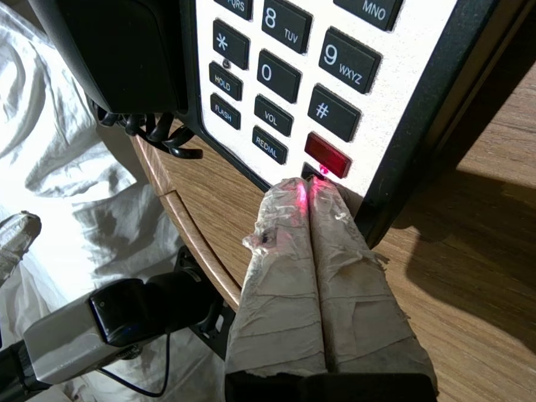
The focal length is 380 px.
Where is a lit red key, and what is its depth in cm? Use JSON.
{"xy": [327, 155], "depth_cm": 10.4}
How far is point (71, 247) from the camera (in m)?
0.64
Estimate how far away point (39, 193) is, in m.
0.53
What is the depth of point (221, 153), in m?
0.15
